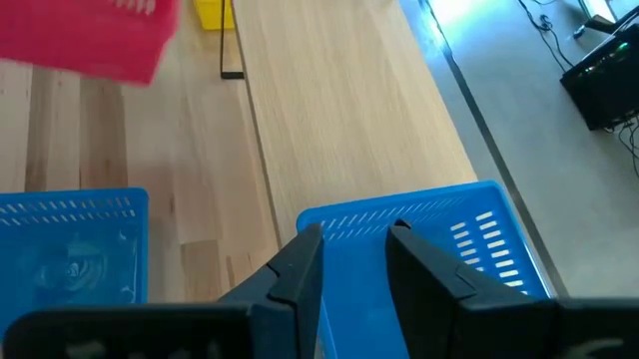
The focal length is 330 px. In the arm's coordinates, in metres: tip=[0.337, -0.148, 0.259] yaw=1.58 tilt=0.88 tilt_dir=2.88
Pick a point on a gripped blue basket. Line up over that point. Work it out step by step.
Gripped blue basket: pixel (460, 215)
Spot straight below the gripper: (255, 312)
Offset right in the image ≈ 0.130 m
Offset up in the image ≈ 0.058 m
Image right, in the arm's axes = (cos(yaw), sin(yaw)) = (cos(1.58), sin(1.58)) = (-0.009, 1.000)
Image up, in the arm's axes = (-sin(yaw), cos(yaw)) = (-1.000, -0.009)
Move = offset right × image right + offset up × image up = 0.130 × (-0.009, 1.000) + 0.058 × (-1.000, -0.009) = (-0.059, 0.129) m
Target = tip + move = (0.337, -0.148) + (-0.059, 0.129) = (0.278, -0.019) m
Distance to move = √((-0.059)² + 0.129²) = 0.142 m
Already lined up (within 0.02 m)? 0.142 ≥ 0.02, so no
